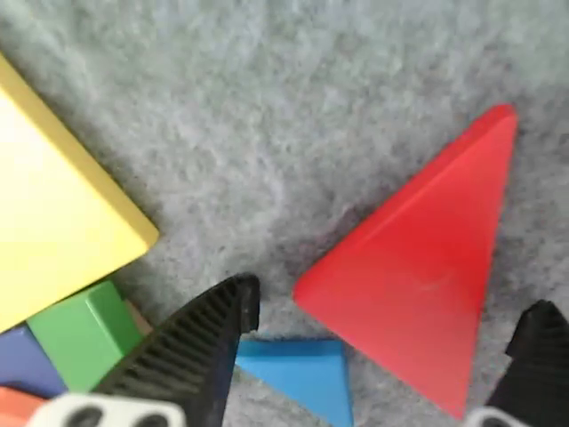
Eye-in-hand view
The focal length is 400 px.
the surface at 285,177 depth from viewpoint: 102 mm
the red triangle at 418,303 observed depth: 111 mm
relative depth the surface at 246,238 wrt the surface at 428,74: 26 mm
